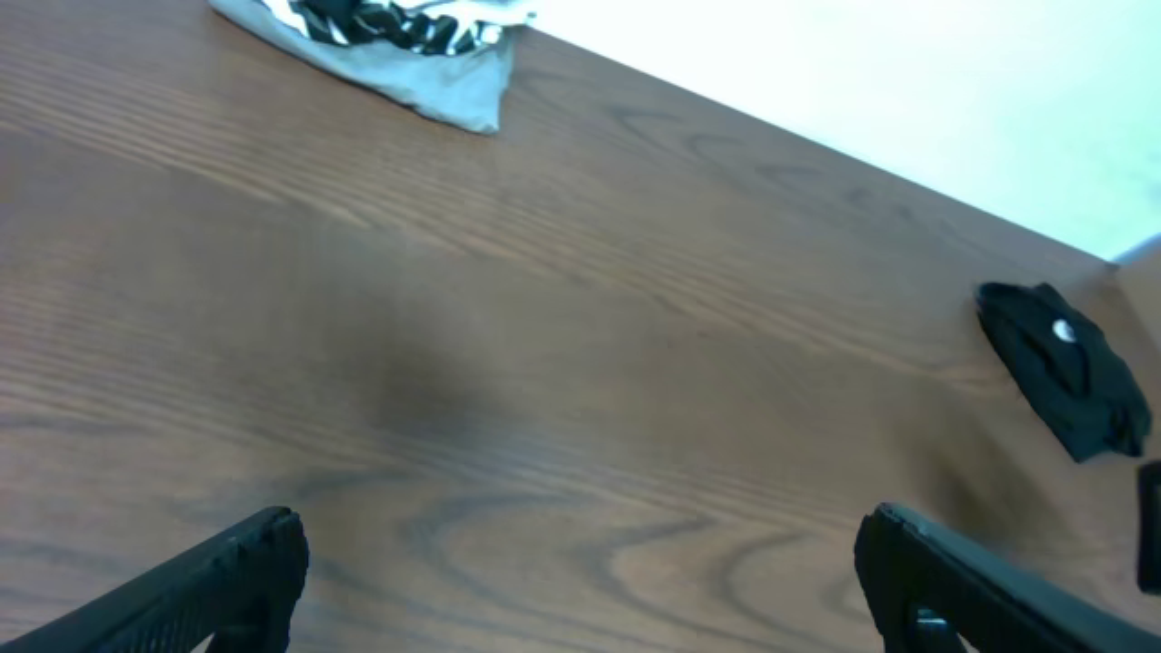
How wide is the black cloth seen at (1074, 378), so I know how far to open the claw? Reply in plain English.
I'd put it at 4.5in.
